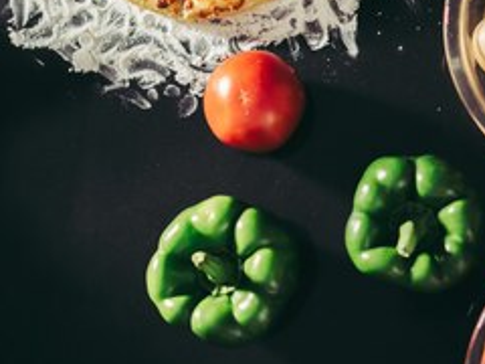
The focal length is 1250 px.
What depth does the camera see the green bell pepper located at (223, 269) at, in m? 0.712
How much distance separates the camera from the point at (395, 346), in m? 0.722
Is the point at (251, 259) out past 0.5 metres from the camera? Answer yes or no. Yes
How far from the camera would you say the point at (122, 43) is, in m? 0.789
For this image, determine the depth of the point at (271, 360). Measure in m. 0.728
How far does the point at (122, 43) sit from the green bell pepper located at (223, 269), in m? 0.167
